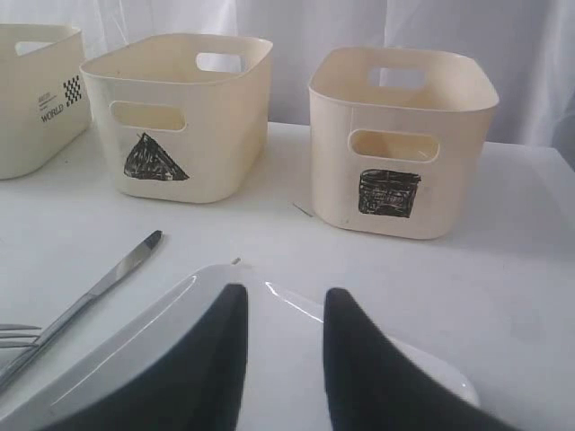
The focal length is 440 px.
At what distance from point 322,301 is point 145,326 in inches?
5.41

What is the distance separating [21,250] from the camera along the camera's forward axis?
1.379ft

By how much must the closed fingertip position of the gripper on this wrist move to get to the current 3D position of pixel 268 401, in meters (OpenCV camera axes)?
(-0.011, 0.095, 0.160)

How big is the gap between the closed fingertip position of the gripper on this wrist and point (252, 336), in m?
0.22

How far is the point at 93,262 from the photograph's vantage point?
402 millimetres

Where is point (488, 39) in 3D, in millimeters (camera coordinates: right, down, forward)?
(268, -213, 595)

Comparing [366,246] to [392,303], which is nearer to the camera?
[392,303]

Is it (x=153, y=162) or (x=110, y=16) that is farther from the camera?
(x=110, y=16)

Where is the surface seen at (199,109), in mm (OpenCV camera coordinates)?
(-80, -84, 411)

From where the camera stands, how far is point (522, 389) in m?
0.29

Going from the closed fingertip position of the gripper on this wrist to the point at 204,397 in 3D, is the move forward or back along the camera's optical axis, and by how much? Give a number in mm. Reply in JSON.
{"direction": "back", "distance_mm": 52}

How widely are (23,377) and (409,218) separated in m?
0.33

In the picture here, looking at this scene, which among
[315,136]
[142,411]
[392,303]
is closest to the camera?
[142,411]

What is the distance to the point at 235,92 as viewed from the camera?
1.402 ft

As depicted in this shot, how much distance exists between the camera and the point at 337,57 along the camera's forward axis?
513mm

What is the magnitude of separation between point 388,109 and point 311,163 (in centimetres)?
11.1

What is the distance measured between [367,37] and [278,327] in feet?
1.49

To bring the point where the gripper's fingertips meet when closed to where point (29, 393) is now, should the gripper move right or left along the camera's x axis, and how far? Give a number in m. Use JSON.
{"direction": "left", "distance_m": 0.164}

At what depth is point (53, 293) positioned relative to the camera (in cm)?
36.8

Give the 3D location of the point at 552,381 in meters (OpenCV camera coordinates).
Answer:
(0.175, 0.119, 0.294)

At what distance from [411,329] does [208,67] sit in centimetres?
50.2

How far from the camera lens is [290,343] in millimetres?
320

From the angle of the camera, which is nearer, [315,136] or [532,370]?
[532,370]

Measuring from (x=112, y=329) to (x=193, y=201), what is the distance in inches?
7.19

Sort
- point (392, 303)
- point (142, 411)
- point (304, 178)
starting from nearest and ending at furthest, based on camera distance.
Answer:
point (142, 411) → point (392, 303) → point (304, 178)

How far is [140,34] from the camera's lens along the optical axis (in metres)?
0.71

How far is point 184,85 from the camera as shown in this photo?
39.4 cm
